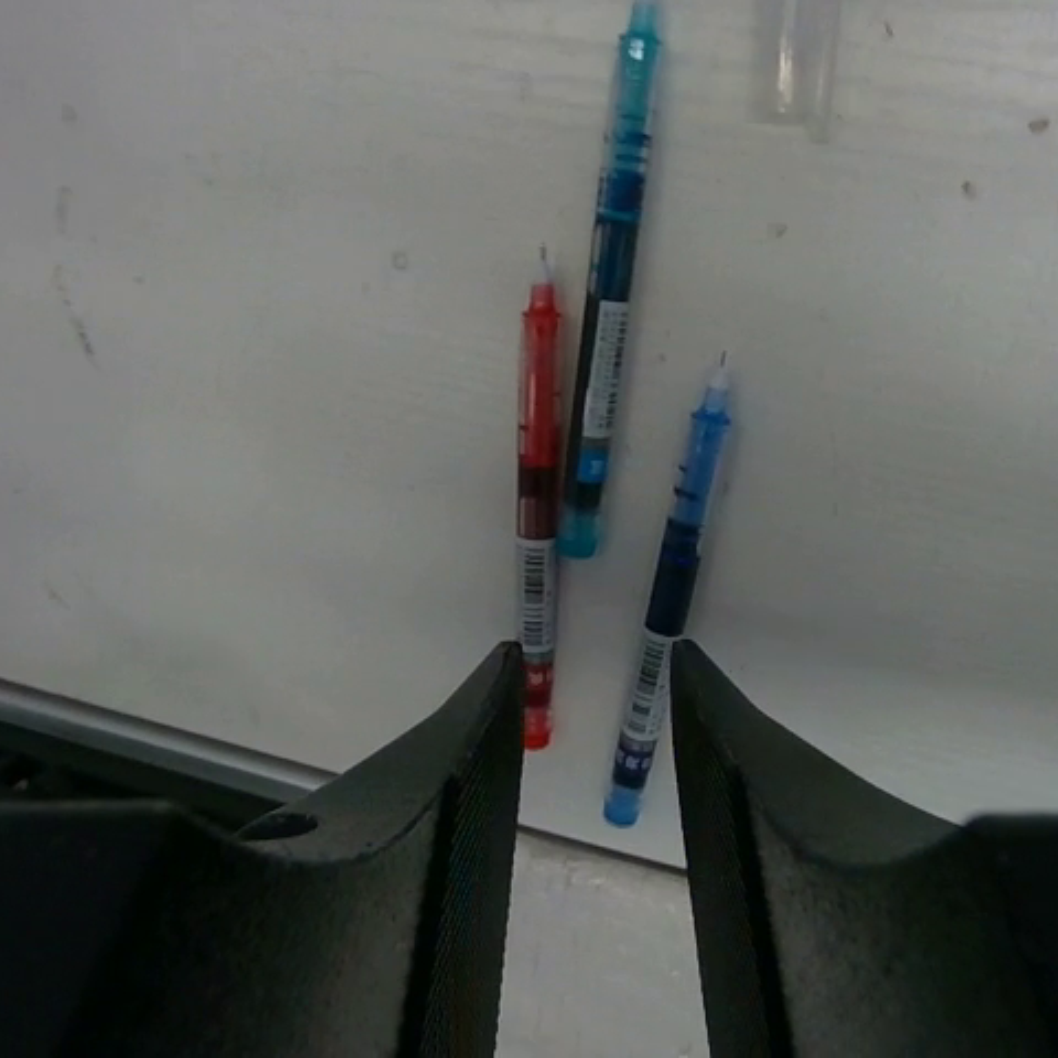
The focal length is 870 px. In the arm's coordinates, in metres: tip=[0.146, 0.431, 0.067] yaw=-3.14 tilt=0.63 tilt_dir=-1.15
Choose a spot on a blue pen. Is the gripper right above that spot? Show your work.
Blue pen: at (675, 571)
Spot straight below the gripper: (669, 554)
Gap right in the image ≈ 0.002 m
Gap up in the image ≈ -0.004 m
Image right, in the arm's axes = (cos(yaw), sin(yaw)) = (cos(-3.14), sin(-3.14)) = (-1.000, -0.002)
Image up, in the arm's axes = (-sin(yaw), cos(yaw)) = (0.002, -1.000)
Move = gap right × image right + gap up × image up = 0.002 × (-1.000, -0.002) + (-0.004) × (0.002, -1.000) = (-0.002, 0.004) m
New position = tip + move = (0.146, 0.431) + (-0.002, 0.004) = (0.144, 0.435) m
Length of the move = √((-0.002)² + 0.004²) = 0.004 m
Lined up (within 0.02 m)? 0.004 < 0.02, so yes
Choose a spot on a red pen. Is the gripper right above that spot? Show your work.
Red pen: at (538, 402)
Spot straight below the gripper: (669, 554)
Gap right in the image ≈ -0.030 m
Gap up in the image ≈ 0.033 m
Image right, in the arm's axes = (cos(yaw), sin(yaw)) = (cos(-3.14), sin(-3.14)) = (-1.000, -0.002)
Image up, in the arm's axes = (-sin(yaw), cos(yaw)) = (0.002, -1.000)
Move = gap right × image right + gap up × image up = -0.030 × (-1.000, -0.002) + 0.033 × (0.002, -1.000) = (0.030, -0.033) m
New position = tip + move = (0.146, 0.431) + (0.030, -0.033) = (0.176, 0.398) m
Length of the move = √(0.030² + (-0.033)²) = 0.045 m
Lined up (within 0.02 m)? 0.045 ≥ 0.02, so no
